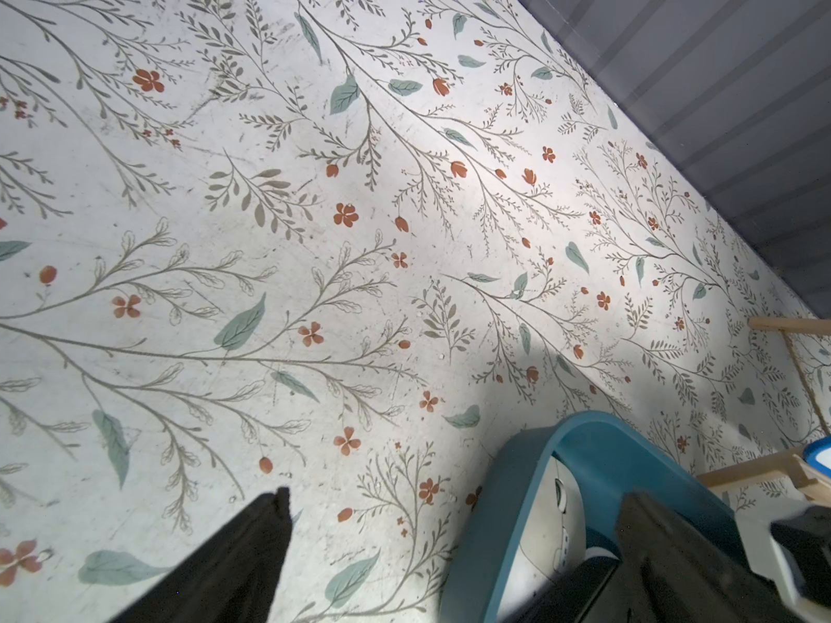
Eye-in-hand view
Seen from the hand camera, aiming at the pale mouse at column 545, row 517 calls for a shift down.
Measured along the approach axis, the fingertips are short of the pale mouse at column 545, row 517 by 0.07 m.
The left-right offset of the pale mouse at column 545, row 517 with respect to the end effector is 0.05 m to the right.
